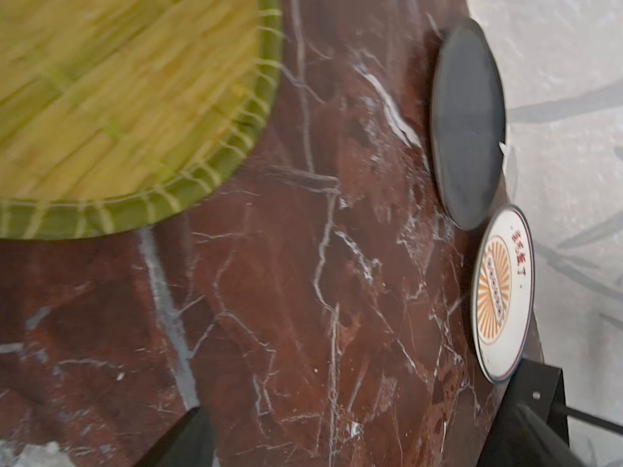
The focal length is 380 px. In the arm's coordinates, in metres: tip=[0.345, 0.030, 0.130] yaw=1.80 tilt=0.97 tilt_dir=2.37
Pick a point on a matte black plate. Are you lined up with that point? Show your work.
Matte black plate: pixel (467, 124)
Where the gripper would land if it went straight down: (150, 336)
Offset right in the picture ≈ 0.303 m
Offset up in the picture ≈ 0.139 m
Picture right, in the arm's axes = (cos(yaw), sin(yaw)) = (cos(1.80), sin(1.80)) = (-0.227, 0.974)
Picture up, in the arm's axes = (-sin(yaw), cos(yaw)) = (-0.974, -0.227)
Move = offset right * picture right + offset up * picture up = 0.303 * (-0.227, 0.974) + 0.139 * (-0.974, -0.227) = (-0.204, 0.264) m
Target = tip + move = (0.345, 0.030) + (-0.204, 0.264) = (0.141, 0.294) m
Length of the move = sqrt((-0.204)^2 + 0.264^2) = 0.334 m
Lined up (within 0.02 m)? 0.334 >= 0.02, so no
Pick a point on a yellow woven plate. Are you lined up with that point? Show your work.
Yellow woven plate: pixel (55, 37)
Where the gripper would land if it went straight down: (150, 336)
Offset right in the picture ≈ -0.035 m
Offset up in the picture ≈ 0.112 m
Picture right, in the arm's axes = (cos(yaw), sin(yaw)) = (cos(1.80), sin(1.80)) = (-0.227, 0.974)
Picture up, in the arm's axes = (-sin(yaw), cos(yaw)) = (-0.974, -0.227)
Move = offset right * picture right + offset up * picture up = -0.035 * (-0.227, 0.974) + 0.112 * (-0.974, -0.227) = (-0.101, -0.060) m
Target = tip + move = (0.345, 0.030) + (-0.101, -0.060) = (0.244, -0.030) m
Length of the move = sqrt((-0.101)^2 + (-0.060)^2) = 0.117 m
Lined up (within 0.02 m)? 0.117 >= 0.02, so no
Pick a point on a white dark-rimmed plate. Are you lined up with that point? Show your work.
White dark-rimmed plate: pixel (501, 298)
Where the gripper would land if it went straight down: (150, 336)
Offset right in the picture ≈ 0.420 m
Offset up in the picture ≈ -0.051 m (measured parallel to the ground, though from here the point appears above the landing spot)
Picture right, in the arm's axes = (cos(yaw), sin(yaw)) = (cos(1.80), sin(1.80)) = (-0.227, 0.974)
Picture up, in the arm's axes = (-sin(yaw), cos(yaw)) = (-0.974, -0.227)
Move = offset right * picture right + offset up * picture up = 0.420 * (-0.227, 0.974) + (-0.051) * (-0.974, -0.227) = (-0.046, 0.421) m
Target = tip + move = (0.345, 0.030) + (-0.046, 0.421) = (0.299, 0.451) m
Length of the move = sqrt((-0.046)^2 + 0.421^2) = 0.424 m
Lined up (within 0.02 m)? 0.424 >= 0.02, so no
